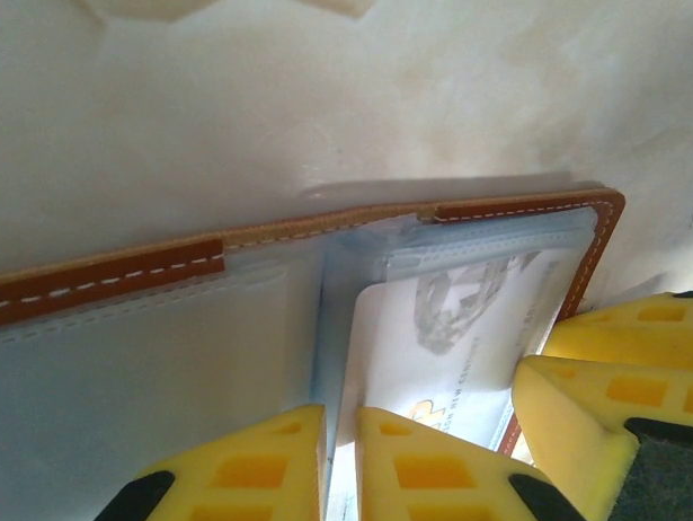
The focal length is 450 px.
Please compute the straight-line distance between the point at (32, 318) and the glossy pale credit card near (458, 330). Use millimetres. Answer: 76 millimetres or so.
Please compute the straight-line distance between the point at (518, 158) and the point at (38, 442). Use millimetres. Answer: 105 millimetres or so.
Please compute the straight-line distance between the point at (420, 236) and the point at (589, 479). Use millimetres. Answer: 57 millimetres or so.
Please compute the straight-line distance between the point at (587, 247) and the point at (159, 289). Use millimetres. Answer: 93 millimetres or so.
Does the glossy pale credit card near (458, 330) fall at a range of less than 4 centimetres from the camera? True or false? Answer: false
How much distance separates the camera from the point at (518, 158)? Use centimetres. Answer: The depth is 9 centimetres.
